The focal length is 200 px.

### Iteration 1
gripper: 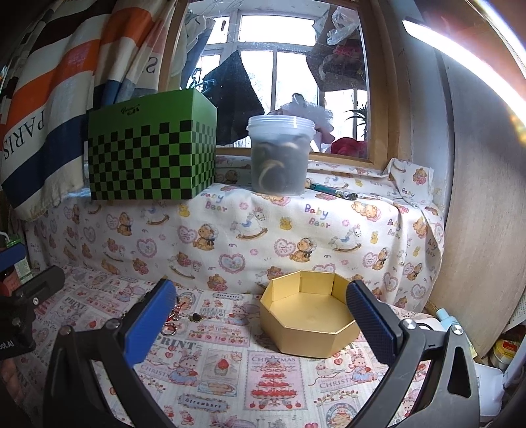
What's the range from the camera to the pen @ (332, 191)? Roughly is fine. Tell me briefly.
Roughly 279 mm from the viewpoint.
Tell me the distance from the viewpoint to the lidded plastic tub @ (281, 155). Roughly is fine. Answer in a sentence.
The camera is 244 mm from the lidded plastic tub @ (281, 155).
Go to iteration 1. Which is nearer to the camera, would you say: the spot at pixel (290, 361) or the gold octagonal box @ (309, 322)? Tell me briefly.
The spot at pixel (290, 361).
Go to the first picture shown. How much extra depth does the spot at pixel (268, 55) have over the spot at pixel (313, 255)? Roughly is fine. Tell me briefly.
Approximately 1005 mm.

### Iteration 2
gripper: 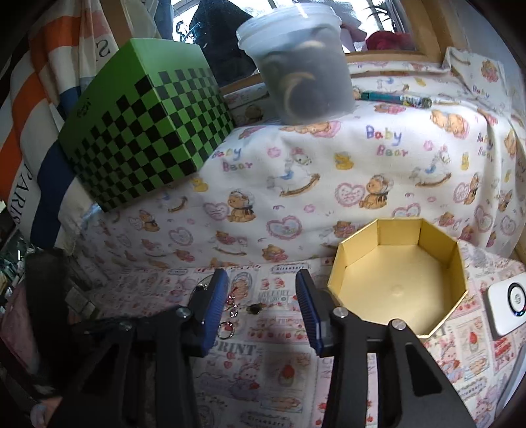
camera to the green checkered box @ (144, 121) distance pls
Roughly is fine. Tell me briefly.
126 mm or so.
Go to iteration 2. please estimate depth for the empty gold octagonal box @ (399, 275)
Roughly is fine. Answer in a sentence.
The empty gold octagonal box @ (399, 275) sits about 157 mm away.
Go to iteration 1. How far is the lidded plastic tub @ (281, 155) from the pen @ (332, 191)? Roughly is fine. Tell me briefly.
Roughly 95 mm.
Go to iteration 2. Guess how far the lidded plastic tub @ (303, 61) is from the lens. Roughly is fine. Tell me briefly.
116 mm from the camera.
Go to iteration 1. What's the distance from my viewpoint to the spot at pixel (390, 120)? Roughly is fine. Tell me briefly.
Close to 340 mm.
